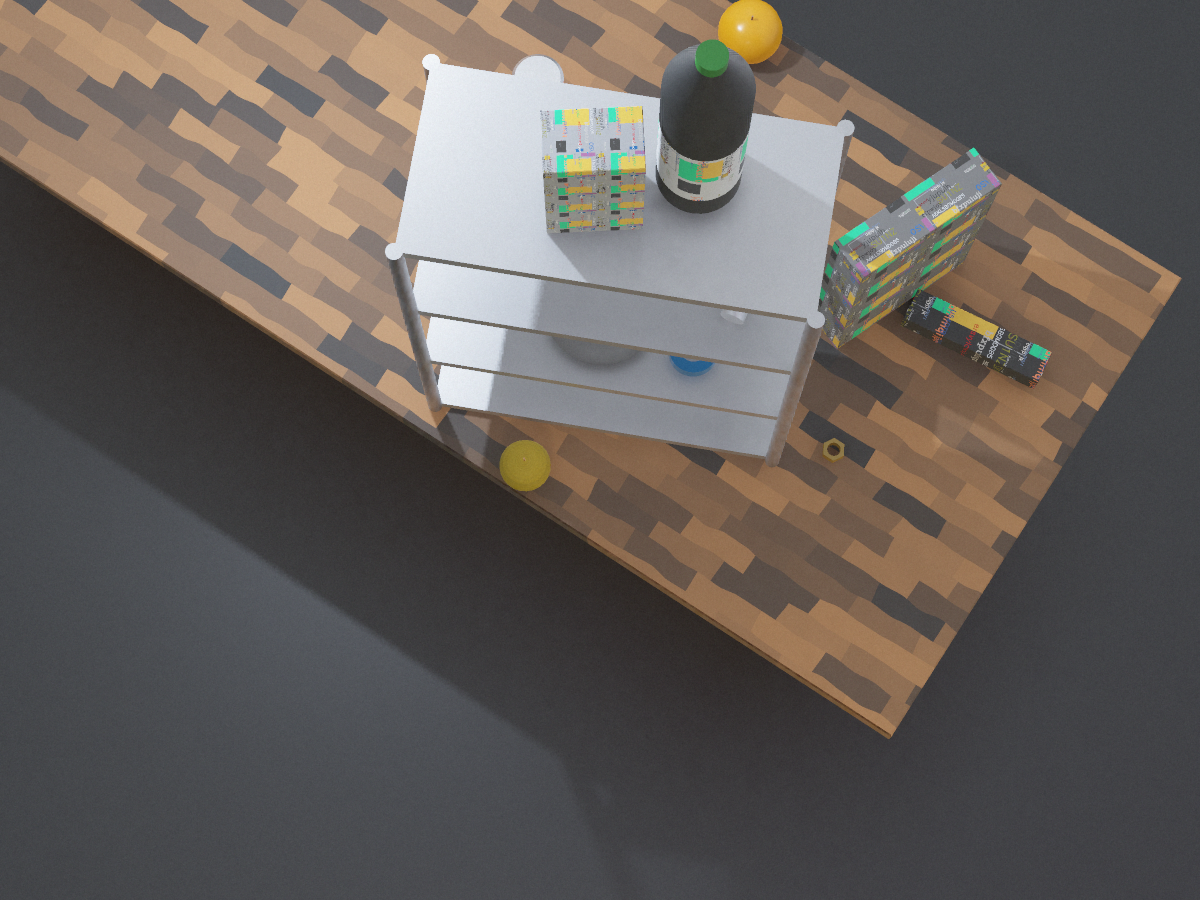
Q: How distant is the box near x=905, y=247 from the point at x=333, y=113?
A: They're about 0.81 m apart.
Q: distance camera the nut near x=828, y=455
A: About 3.03 m from the camera.
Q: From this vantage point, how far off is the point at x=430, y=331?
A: Estimated at 2.85 m.
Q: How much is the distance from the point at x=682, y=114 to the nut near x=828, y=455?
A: I get 0.90 m.
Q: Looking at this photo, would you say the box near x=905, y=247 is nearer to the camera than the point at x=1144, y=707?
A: yes
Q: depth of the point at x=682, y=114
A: Depth: 2.22 m.
